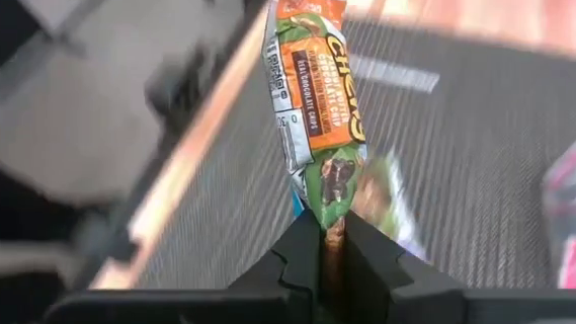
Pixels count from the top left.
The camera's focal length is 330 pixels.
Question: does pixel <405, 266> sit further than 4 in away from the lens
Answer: no

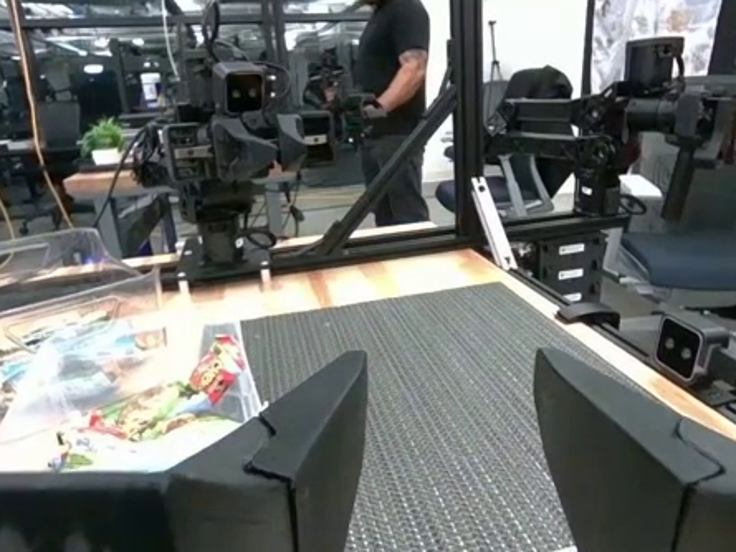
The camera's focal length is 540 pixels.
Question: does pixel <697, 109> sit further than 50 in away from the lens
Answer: no

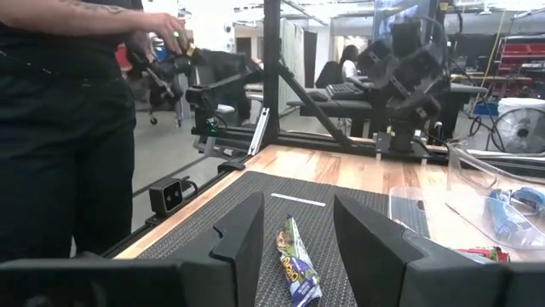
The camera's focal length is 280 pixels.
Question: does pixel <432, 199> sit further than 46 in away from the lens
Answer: no

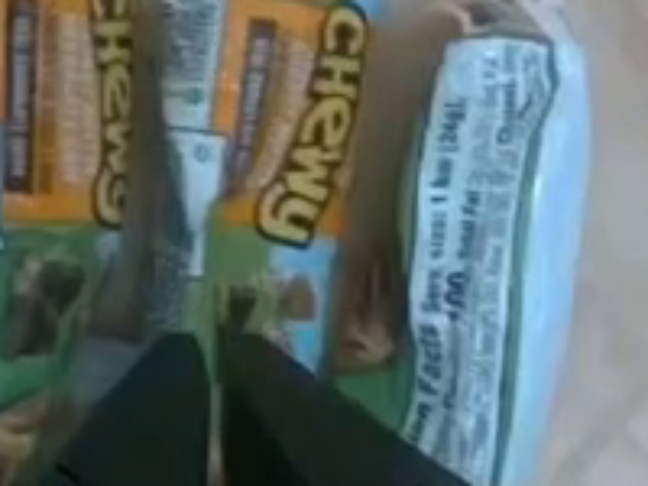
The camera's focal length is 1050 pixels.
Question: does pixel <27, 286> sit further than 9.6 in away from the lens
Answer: no

